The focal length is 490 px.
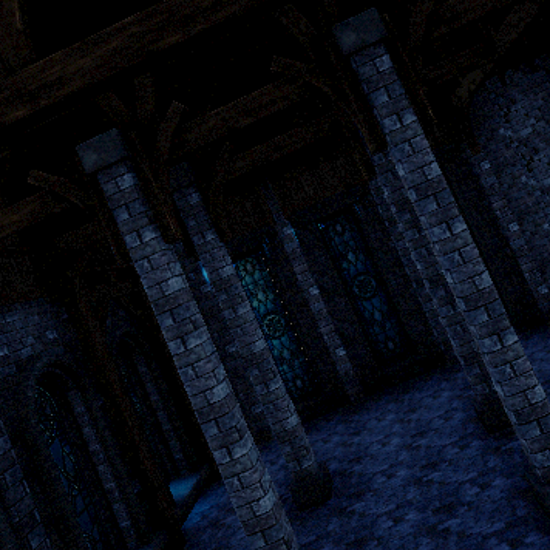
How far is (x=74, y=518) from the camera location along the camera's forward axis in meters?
8.70

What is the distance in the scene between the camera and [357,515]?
9072 millimetres

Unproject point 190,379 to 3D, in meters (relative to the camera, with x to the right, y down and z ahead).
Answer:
(-1.14, 1.41, 7.17)

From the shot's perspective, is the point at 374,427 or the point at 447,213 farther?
the point at 374,427

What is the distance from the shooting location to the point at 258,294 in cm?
1545

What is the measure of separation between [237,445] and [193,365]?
49.3 inches

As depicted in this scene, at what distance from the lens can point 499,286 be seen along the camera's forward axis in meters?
14.1

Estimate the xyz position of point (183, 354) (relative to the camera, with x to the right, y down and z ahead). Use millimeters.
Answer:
(-1255, 1074, 7164)

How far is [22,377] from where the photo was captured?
9076mm

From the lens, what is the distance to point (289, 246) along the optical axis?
14678 mm

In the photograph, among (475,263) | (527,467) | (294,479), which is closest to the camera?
(475,263)

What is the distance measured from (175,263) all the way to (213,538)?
655 cm

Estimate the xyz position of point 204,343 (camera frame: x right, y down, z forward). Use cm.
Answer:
(-96, 93, 720)

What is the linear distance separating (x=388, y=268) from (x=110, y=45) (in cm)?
1154

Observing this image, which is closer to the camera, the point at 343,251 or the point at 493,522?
the point at 493,522

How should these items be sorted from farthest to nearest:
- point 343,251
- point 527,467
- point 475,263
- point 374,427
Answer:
point 343,251, point 374,427, point 527,467, point 475,263

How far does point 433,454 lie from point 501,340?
4.23 m

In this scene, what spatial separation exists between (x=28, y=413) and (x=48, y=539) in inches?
76.1

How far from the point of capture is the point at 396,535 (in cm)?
800

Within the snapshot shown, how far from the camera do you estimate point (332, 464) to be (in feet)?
38.0

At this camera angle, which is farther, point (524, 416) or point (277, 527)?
point (277, 527)

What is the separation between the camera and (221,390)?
7.15 m

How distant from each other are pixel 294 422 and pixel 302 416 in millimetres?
5307
